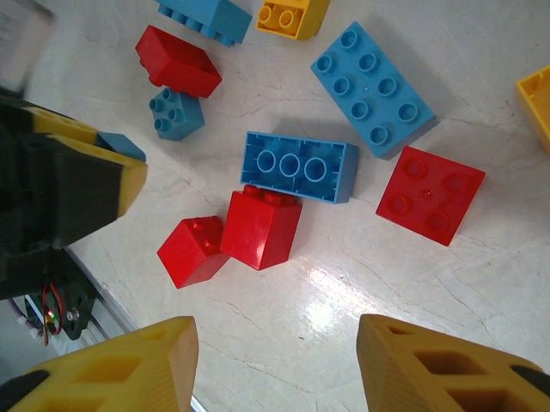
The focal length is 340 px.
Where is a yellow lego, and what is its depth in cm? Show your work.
Location: (293, 19)
Opposite edges: (258, 20), (322, 20)
Span in pixels = 322 - 258 = 64 px
Actual span: about 3.7 cm
Distance = focal length * actual span / span in pixels = 340 * 3.7 / 64 = 19.7 cm
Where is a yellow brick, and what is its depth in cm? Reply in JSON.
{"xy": [534, 89], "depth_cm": 12.8}
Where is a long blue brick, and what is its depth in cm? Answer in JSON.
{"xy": [379, 102], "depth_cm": 16.2}
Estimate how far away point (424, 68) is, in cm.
16.8
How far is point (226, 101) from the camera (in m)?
0.240
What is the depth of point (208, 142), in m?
0.251
